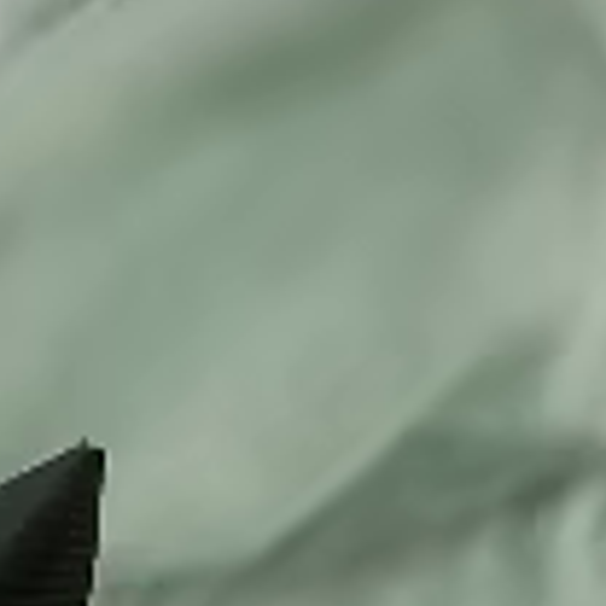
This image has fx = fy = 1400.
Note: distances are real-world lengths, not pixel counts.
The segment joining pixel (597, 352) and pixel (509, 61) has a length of 8.3cm.
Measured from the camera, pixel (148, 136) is 32.9cm away.
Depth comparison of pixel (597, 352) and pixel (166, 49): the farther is pixel (597, 352).
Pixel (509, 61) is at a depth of 36.7cm.
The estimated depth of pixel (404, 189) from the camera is 35.6cm.
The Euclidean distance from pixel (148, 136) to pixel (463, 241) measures 8.8cm.
